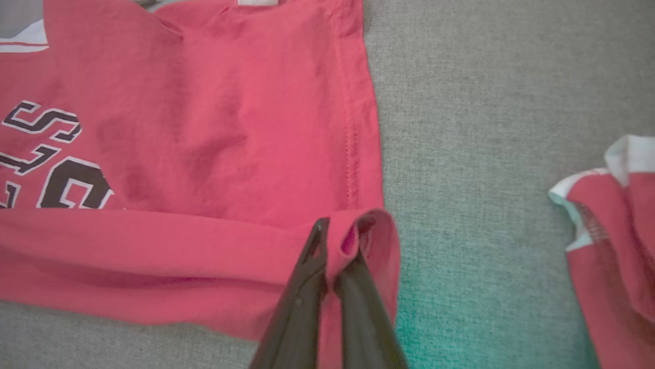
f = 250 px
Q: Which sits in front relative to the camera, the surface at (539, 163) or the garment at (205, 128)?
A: The surface at (539, 163) is the nearer one.
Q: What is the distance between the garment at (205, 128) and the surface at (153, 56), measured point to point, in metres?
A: Straight line: 0.058 m.
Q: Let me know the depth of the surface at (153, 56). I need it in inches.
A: 5.5 in or so.
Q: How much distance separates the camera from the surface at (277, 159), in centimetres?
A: It's roughly 12.9 cm from the lens.
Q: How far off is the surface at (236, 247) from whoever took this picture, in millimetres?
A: The camera is 108 mm from the surface at (236, 247).
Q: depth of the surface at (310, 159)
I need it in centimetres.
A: It's about 12.4 cm away.
